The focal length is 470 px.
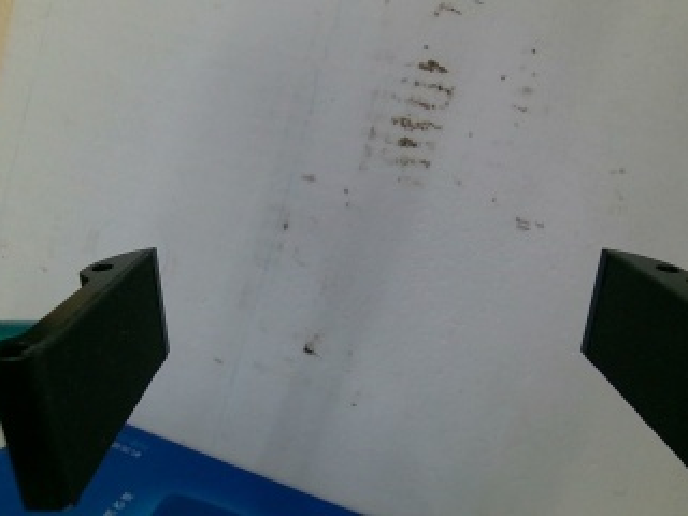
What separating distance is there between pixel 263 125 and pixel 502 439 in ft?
0.767

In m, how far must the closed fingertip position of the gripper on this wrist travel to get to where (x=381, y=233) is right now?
0.164

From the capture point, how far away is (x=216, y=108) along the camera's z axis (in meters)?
0.281

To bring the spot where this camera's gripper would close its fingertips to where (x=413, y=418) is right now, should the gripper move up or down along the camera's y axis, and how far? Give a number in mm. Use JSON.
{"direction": "down", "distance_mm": 88}

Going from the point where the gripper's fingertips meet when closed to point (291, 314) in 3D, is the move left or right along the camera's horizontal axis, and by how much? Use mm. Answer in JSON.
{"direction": "left", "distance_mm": 39}

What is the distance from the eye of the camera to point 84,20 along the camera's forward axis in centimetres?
28.7

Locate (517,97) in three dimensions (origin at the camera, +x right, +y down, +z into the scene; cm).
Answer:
(9.8, -9.1, 26.5)

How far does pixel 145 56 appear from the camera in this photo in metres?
0.284

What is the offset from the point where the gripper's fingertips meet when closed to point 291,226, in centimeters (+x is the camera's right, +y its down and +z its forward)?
(-3.9, -2.6, 16.7)

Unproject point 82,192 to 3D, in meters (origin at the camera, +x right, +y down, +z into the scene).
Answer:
(-0.166, -0.042, 0.292)

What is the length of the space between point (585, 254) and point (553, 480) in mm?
133

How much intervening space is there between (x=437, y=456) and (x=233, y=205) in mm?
195

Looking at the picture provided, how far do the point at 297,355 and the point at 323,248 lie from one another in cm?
6.7

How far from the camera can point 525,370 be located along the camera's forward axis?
272 millimetres

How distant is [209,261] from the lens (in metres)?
0.286

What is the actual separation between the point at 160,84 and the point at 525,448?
310 mm

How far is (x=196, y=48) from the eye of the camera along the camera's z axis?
281 mm

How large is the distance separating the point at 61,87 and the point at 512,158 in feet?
0.922

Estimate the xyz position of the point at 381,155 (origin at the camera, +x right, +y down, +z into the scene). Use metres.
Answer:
(0.022, -0.060, 0.274)

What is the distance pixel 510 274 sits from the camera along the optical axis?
270mm

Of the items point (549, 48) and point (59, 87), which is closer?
point (549, 48)

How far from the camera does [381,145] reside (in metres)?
0.273

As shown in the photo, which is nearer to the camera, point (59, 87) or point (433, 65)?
point (433, 65)

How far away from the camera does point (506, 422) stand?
0.275 metres

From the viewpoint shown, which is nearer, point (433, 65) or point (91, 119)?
point (433, 65)
